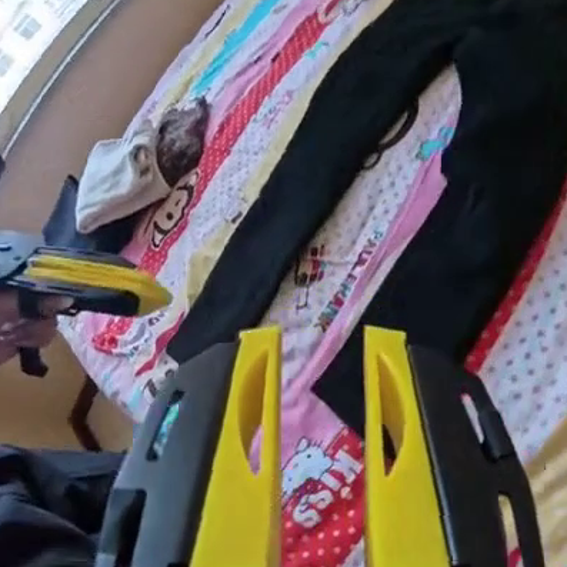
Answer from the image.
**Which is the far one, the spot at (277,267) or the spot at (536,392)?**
the spot at (277,267)

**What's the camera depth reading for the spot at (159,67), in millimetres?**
1661 millimetres

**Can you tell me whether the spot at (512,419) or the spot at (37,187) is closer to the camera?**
the spot at (512,419)

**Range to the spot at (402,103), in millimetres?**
625 millimetres

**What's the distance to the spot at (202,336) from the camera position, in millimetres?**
641 millimetres

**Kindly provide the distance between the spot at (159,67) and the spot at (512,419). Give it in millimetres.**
1901 millimetres

